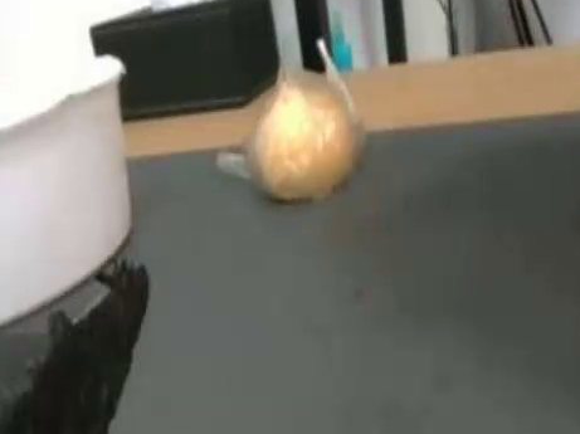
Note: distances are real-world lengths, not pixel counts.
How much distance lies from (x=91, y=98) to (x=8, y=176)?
0.06m

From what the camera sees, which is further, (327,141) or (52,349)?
(327,141)

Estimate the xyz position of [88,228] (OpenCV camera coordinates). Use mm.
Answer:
(-131, 6, 421)

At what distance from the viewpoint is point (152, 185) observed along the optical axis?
0.58 meters

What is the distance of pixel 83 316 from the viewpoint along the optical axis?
4.06 inches

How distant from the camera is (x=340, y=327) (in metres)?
0.32

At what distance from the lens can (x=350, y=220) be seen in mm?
421

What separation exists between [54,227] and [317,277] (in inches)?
6.52

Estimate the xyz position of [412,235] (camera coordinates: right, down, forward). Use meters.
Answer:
(0.078, 0.009, 0.383)

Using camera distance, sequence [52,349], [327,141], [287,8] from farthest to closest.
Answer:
[287,8], [327,141], [52,349]

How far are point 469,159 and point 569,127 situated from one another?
8.7 centimetres

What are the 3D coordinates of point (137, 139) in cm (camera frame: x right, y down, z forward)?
(-17.6, -6.8, 74.9)

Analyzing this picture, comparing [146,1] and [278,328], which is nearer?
[278,328]

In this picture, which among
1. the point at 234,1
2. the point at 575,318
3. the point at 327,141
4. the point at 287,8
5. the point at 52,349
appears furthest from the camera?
the point at 287,8

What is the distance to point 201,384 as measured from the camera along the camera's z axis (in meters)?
0.30

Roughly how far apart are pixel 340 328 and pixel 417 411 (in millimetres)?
71

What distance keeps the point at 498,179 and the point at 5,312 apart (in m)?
0.33

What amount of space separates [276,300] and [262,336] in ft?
0.10

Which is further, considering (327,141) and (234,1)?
(234,1)

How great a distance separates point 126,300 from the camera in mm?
116

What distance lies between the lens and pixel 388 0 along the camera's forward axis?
147.3cm

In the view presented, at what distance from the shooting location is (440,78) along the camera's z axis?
695 millimetres

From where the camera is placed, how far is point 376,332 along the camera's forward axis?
30.6cm
